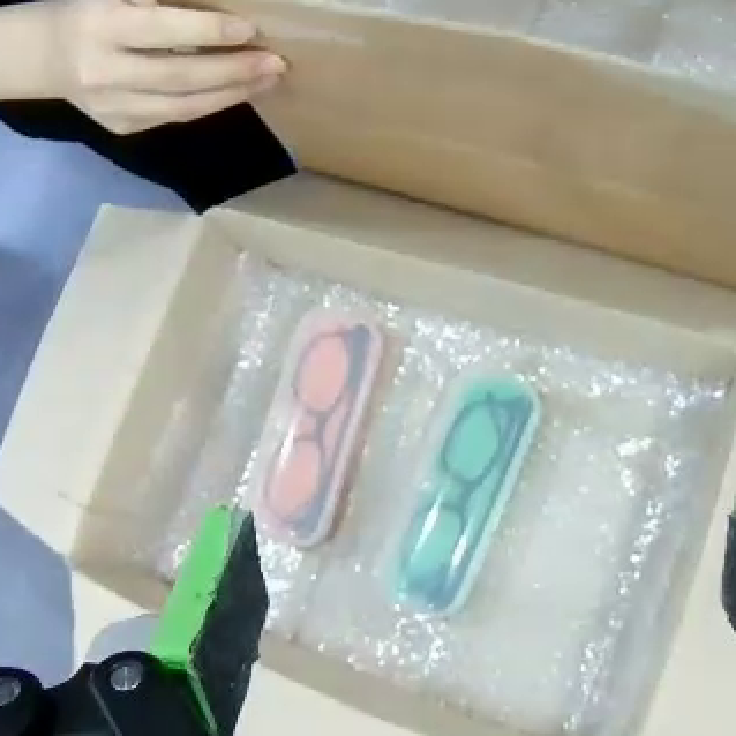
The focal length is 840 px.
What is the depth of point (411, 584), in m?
0.49
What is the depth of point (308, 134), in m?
0.55
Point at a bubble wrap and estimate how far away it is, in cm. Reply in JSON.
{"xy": [552, 651], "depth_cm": 46.8}
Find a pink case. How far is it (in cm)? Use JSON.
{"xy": [331, 368], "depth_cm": 54.4}
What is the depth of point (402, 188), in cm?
57.3
